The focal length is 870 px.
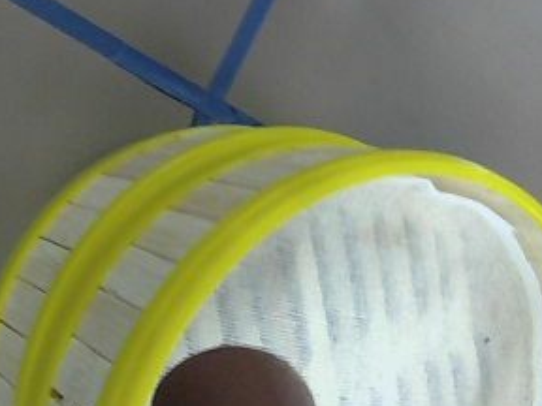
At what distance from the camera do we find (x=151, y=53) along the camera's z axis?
1.226ft

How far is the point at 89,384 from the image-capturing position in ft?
0.857

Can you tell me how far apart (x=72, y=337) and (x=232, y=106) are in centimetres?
15.5

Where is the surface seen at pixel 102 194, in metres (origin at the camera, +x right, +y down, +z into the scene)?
(-0.065, -0.003, 0.331)

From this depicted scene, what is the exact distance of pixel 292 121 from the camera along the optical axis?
0.417 metres

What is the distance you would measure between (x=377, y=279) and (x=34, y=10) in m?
0.172

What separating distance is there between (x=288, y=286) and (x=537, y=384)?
0.129m

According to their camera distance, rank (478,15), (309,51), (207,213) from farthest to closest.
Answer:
(478,15) > (309,51) > (207,213)

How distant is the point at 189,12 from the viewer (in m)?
0.382

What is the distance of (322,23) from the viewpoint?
42.1cm

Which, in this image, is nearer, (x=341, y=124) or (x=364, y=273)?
(x=364, y=273)

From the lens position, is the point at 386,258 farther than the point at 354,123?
No

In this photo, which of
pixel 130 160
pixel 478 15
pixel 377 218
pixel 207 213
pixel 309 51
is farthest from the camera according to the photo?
pixel 478 15

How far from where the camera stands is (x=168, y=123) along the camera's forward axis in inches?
15.00

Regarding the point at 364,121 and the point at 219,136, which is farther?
the point at 364,121

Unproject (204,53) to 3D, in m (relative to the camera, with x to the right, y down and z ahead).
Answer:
(-0.030, -0.067, 0.388)

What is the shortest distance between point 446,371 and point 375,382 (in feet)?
0.119

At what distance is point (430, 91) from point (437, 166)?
169 mm

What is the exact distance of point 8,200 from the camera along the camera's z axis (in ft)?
1.132

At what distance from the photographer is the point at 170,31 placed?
377 millimetres

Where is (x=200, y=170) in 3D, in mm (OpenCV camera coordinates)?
(-26, -12, 313)

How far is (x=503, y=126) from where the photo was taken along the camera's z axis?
49.4 cm

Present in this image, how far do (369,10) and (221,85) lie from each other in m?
0.092
